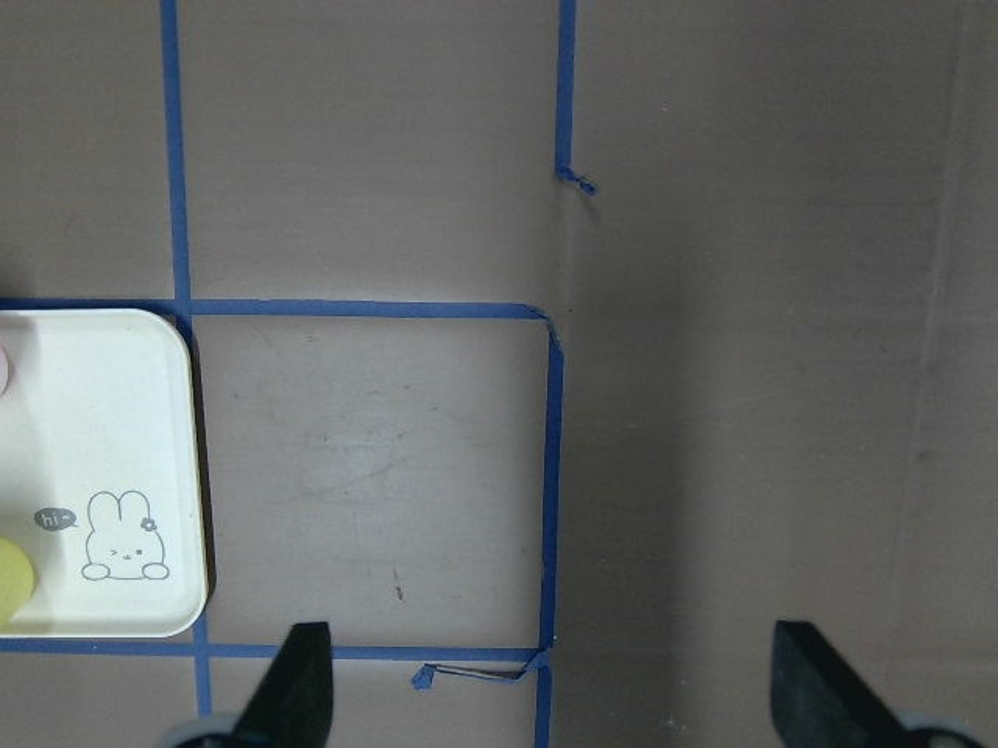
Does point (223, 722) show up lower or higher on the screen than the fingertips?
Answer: Lower.
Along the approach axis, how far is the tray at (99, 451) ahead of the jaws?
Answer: Approximately 12.4 in.
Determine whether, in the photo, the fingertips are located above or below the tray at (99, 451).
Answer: Below.
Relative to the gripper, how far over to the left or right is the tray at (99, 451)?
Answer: 11.1 in to the left.
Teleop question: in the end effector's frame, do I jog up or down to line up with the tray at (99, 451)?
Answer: Down.
